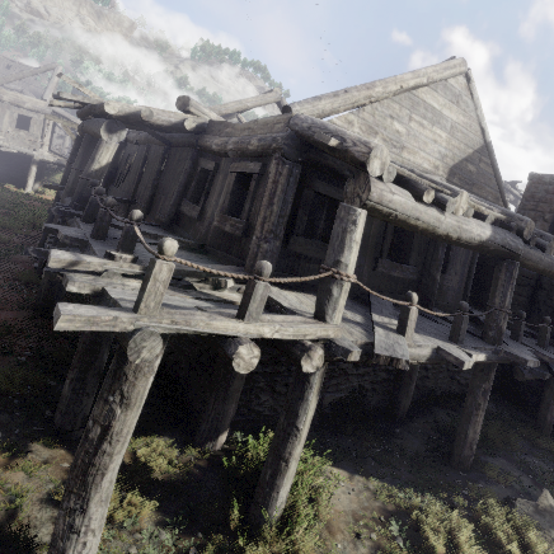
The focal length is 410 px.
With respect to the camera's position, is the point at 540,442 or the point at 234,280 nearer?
the point at 234,280

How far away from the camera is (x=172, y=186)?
38.9ft

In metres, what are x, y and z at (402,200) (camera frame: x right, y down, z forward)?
(1.89, -1.17, 5.85)

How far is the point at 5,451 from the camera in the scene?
19.1ft

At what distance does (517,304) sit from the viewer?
13313mm

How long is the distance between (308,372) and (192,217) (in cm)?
596

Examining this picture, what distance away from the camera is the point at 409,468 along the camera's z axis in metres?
8.19

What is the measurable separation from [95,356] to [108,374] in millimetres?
2120

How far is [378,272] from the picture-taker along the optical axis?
29.5 ft

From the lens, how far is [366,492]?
287 inches

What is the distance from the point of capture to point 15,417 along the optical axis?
641cm

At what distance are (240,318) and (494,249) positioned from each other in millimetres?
5362

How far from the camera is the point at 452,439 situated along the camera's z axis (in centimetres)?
966

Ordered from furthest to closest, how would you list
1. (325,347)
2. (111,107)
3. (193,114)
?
1. (193,114)
2. (111,107)
3. (325,347)

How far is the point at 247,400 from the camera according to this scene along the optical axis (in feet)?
26.0

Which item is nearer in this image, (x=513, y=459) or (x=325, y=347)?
(x=325, y=347)

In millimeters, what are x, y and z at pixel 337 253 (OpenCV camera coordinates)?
(847, -341, 5528)

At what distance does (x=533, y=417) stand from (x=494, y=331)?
652cm

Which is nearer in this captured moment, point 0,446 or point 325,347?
point 325,347

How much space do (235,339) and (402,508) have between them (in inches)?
188

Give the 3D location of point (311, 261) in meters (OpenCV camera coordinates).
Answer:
(0.72, -0.34, 8.00)

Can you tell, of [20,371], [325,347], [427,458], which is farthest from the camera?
[427,458]

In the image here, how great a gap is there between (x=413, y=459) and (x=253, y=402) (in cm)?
351
